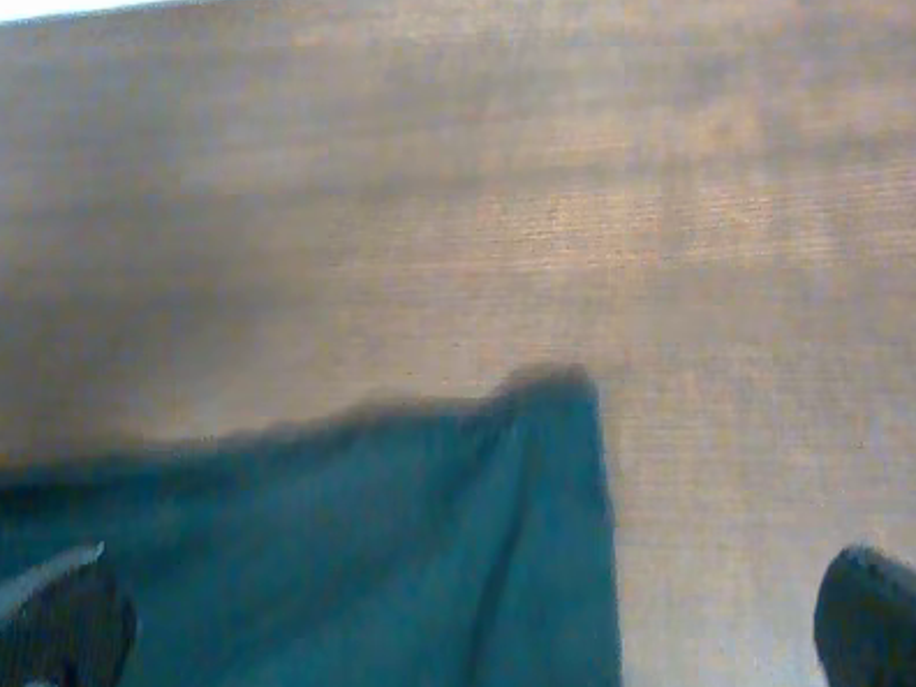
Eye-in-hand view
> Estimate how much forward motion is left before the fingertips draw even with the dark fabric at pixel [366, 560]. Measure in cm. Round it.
13
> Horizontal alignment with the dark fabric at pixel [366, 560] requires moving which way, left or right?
left
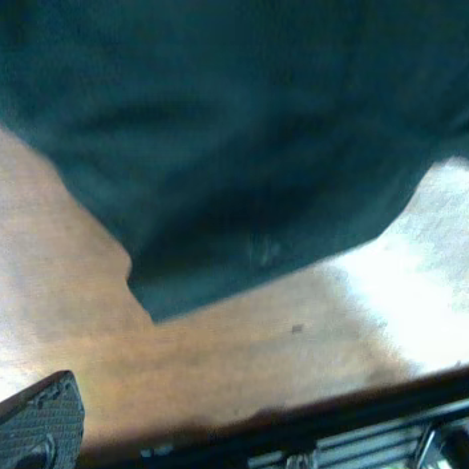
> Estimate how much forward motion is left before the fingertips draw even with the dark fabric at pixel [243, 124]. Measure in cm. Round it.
9
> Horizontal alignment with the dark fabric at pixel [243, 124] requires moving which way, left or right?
left
